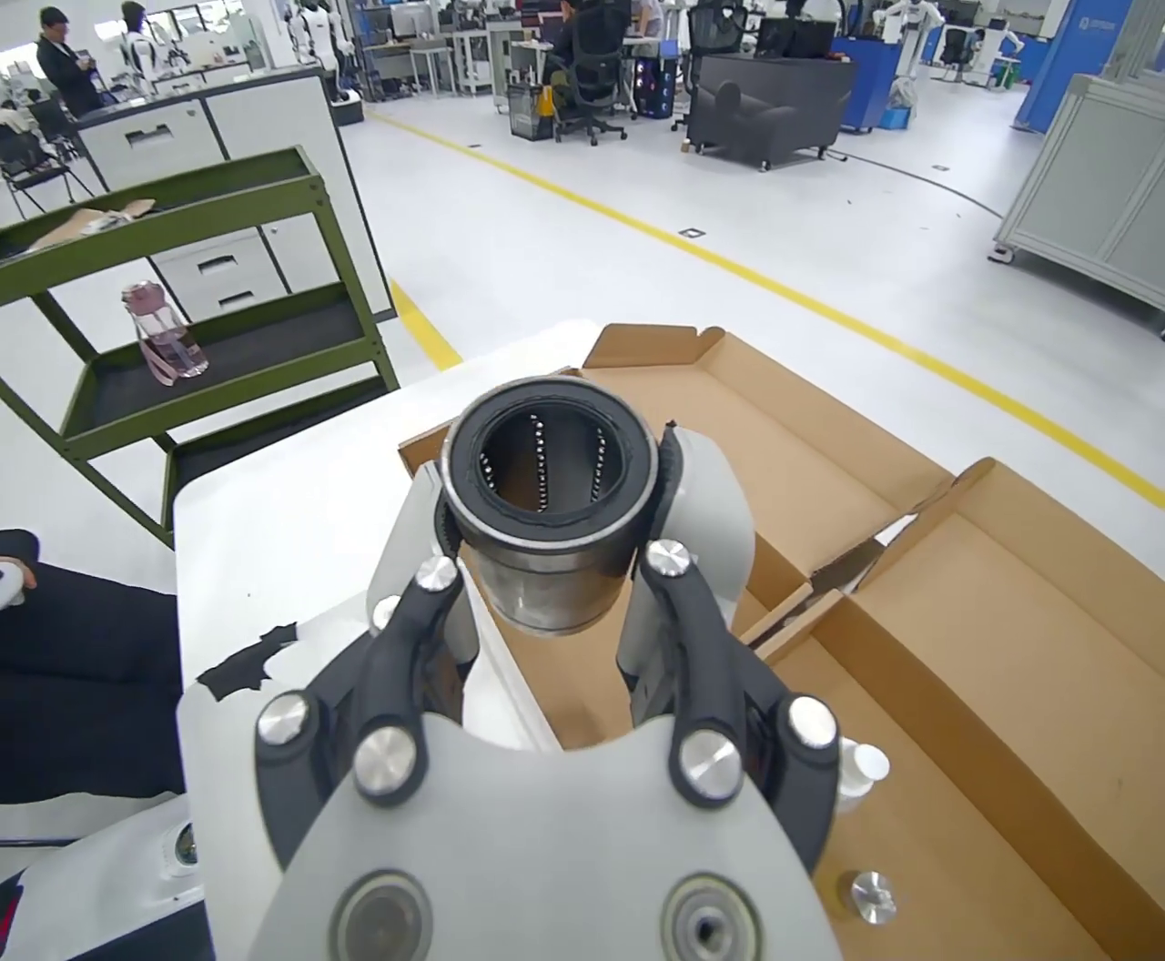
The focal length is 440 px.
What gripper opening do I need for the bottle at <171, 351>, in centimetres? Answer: 10.4cm
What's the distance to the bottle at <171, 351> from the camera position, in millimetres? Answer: 939mm
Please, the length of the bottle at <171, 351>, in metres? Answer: 0.208m
